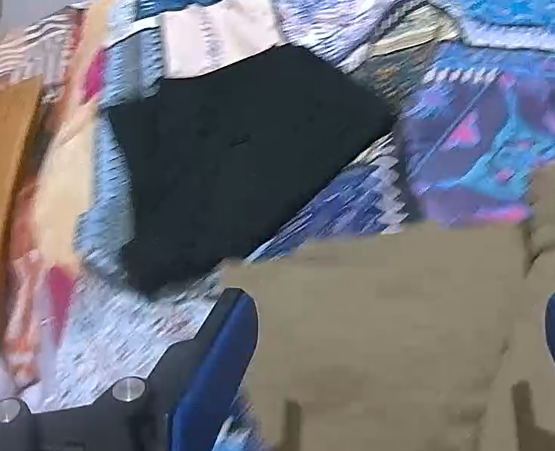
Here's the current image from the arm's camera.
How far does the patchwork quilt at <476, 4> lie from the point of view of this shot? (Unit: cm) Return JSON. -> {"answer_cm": 38.8}
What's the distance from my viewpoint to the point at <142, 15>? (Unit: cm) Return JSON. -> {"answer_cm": 58.9}
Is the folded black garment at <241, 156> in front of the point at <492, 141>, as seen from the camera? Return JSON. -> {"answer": false}
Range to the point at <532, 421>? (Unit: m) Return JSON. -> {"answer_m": 0.141}
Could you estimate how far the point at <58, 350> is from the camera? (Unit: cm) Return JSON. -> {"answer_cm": 34.7}
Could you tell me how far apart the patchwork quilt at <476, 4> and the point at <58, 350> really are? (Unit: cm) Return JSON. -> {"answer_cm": 49.3}
